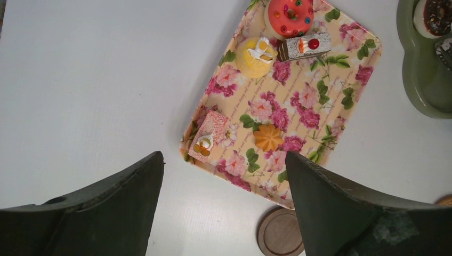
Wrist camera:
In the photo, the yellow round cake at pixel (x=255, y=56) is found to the right of the gripper.
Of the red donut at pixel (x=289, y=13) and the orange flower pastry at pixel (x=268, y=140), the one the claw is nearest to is the orange flower pastry.
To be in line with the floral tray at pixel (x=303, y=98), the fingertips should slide one hundred seventeen millimetres right.
